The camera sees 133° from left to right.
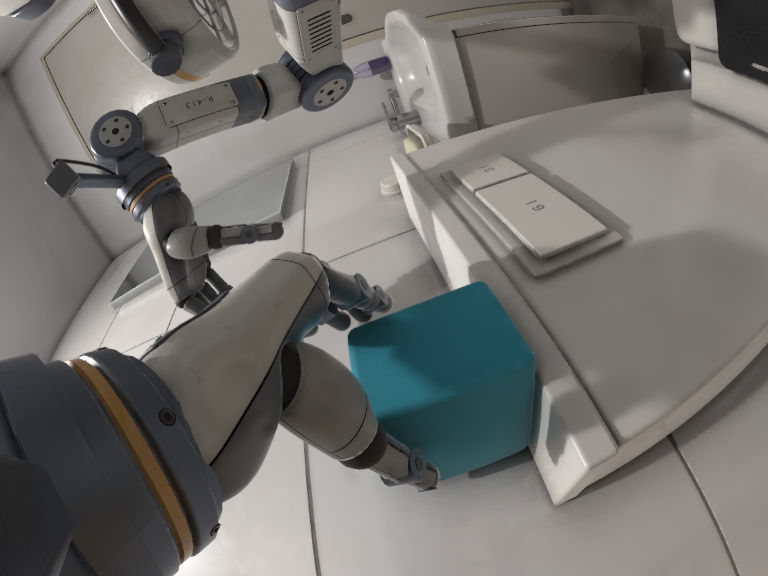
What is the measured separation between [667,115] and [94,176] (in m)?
0.722

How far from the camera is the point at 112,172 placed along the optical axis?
21.9 centimetres

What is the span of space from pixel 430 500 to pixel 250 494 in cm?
17.3

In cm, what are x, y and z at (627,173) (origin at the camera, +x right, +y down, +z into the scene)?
(24.6, -11.6, 25.9)

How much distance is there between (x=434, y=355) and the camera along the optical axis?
15.8 cm

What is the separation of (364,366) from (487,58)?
0.692 metres

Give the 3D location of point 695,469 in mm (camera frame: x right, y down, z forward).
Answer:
(239, 139, 146)

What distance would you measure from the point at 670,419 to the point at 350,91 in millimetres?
1183

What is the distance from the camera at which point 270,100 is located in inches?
13.04

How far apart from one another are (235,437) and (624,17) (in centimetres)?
106.7

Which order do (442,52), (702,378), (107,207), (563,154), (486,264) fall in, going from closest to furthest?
(702,378)
(486,264)
(563,154)
(442,52)
(107,207)

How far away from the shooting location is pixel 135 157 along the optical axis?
9.21 inches

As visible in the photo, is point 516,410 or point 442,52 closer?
point 516,410

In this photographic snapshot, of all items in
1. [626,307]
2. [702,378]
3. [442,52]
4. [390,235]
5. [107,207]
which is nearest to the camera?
[702,378]

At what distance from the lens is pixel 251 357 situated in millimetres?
80

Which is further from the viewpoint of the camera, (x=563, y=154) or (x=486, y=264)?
(x=563, y=154)

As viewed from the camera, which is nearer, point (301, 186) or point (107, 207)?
point (301, 186)

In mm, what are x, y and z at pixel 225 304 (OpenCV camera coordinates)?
(-49, 5, 96)

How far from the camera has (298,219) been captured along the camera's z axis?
2.177 feet

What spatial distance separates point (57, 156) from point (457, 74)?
151.9 centimetres

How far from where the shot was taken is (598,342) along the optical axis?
15.7 cm

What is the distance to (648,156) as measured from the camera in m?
0.270

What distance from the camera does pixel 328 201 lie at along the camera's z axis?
680mm
